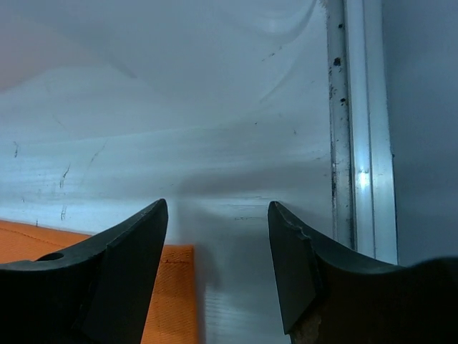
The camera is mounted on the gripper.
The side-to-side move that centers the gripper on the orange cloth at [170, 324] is 1.0 in left.
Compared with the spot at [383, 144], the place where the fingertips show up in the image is lower.
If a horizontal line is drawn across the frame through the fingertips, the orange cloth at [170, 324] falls below it.
